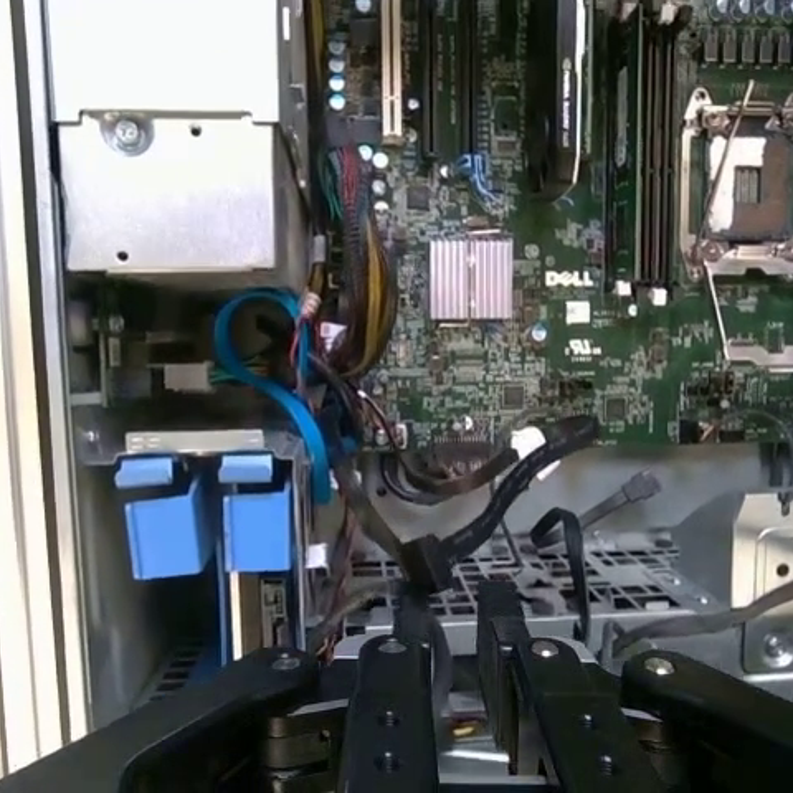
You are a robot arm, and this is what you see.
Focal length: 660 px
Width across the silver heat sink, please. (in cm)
4.2 cm
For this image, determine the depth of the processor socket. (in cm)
35.2 cm
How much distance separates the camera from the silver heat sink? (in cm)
33.7 cm
